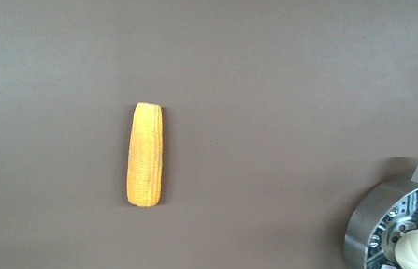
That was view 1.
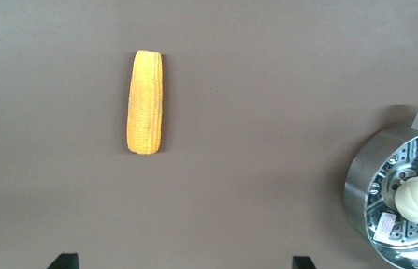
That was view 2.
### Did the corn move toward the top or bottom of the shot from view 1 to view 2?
top

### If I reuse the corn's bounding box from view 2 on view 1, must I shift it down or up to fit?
down

